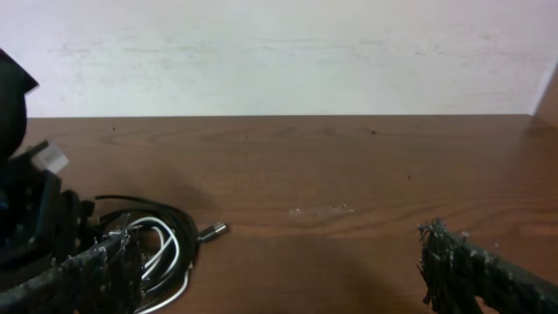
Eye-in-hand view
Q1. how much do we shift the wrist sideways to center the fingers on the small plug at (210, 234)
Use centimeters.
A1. left: 7.6 cm

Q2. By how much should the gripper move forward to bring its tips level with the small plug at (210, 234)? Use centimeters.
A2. 18.2 cm

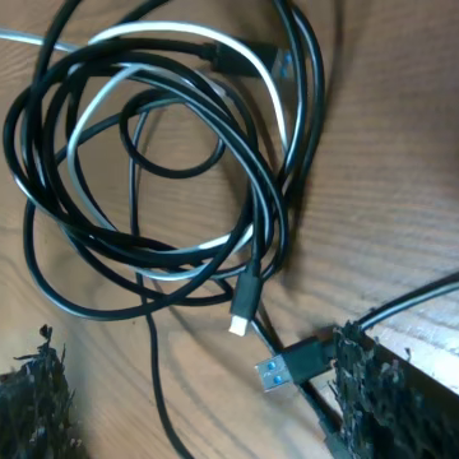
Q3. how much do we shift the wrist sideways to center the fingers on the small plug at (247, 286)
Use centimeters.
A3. right: 2.7 cm

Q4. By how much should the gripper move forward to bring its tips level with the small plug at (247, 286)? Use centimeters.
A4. 8.3 cm

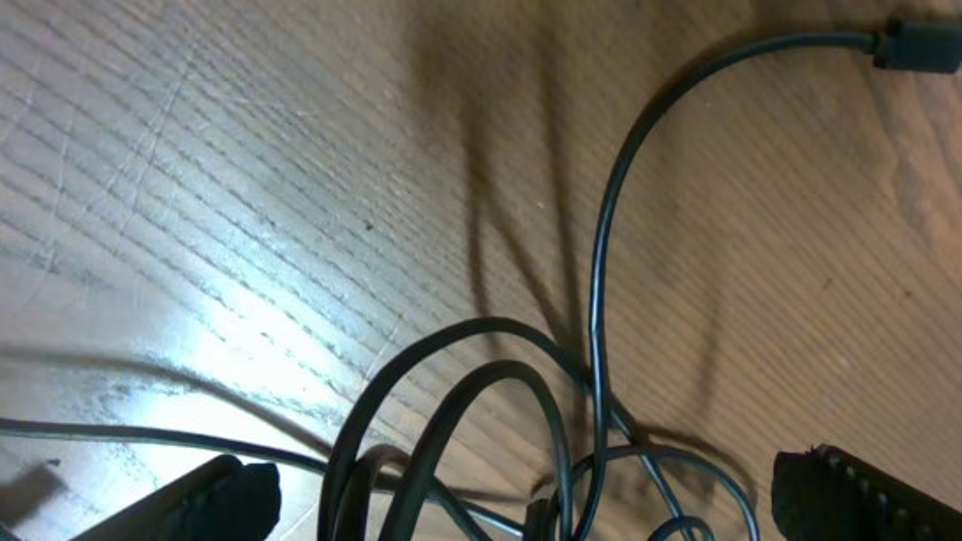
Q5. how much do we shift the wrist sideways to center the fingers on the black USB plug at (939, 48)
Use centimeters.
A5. right: 13.6 cm

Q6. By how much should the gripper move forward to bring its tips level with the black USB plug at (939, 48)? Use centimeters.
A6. 13.1 cm

